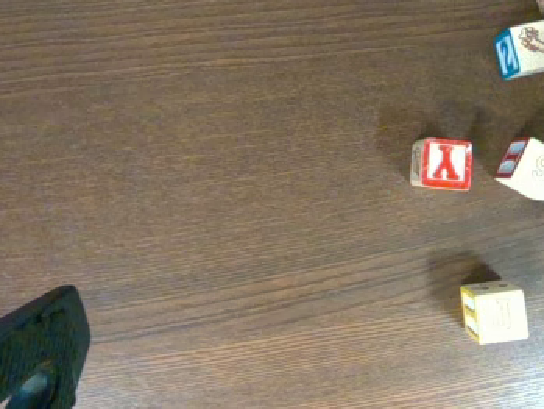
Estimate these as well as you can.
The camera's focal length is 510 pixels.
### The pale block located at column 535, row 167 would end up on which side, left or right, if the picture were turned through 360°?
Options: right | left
right

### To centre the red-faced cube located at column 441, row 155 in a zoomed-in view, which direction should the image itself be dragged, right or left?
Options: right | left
left

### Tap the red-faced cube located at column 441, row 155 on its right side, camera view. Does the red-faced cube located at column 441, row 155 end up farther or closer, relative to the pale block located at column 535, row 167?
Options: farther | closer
farther

